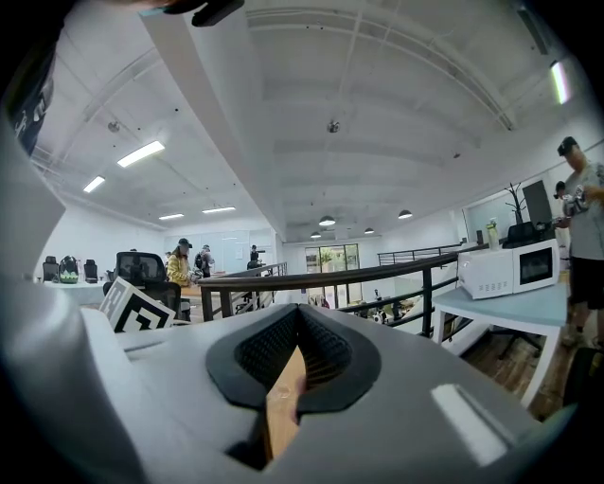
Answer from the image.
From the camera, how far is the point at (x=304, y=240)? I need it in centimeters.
723.0 centimeters

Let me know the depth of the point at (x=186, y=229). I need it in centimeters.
529.7 centimeters

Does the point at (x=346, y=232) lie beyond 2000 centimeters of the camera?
no

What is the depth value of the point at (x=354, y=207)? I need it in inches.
268.1 inches

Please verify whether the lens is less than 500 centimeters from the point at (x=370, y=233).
no

